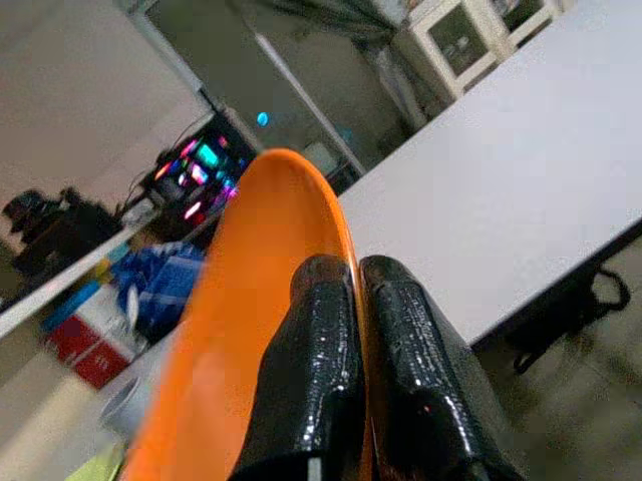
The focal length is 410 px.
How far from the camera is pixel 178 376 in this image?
22.6cm

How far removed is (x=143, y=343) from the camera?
118.1 cm

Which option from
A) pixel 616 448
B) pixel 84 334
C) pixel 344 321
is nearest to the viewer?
pixel 344 321

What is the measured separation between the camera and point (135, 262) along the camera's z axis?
1182 millimetres

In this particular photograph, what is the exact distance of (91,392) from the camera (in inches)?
45.57

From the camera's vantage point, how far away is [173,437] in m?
0.210

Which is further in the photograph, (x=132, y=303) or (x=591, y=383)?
(x=132, y=303)

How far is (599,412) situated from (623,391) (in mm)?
67

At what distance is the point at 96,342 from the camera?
3.695ft

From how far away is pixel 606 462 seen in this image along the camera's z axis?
811 millimetres

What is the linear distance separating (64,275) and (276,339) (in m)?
1.237

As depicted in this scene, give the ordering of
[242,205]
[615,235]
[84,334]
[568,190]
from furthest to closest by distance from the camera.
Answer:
[84,334], [568,190], [615,235], [242,205]

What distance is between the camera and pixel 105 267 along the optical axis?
1236 millimetres

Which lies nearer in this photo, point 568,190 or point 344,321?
point 344,321

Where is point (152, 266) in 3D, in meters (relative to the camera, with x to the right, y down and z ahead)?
(-0.490, 0.083, 1.195)

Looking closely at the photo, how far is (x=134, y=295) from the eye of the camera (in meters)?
1.170

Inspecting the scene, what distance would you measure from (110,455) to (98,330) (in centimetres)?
54.0

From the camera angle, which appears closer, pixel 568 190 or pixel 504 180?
pixel 568 190

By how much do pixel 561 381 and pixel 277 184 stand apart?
1072 millimetres

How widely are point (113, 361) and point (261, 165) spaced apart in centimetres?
117.8

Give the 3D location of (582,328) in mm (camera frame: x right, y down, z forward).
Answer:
(668, 231, 1041)

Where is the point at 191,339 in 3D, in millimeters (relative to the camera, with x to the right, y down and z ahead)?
(-73, 58, 232)

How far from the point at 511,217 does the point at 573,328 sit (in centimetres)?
79.3
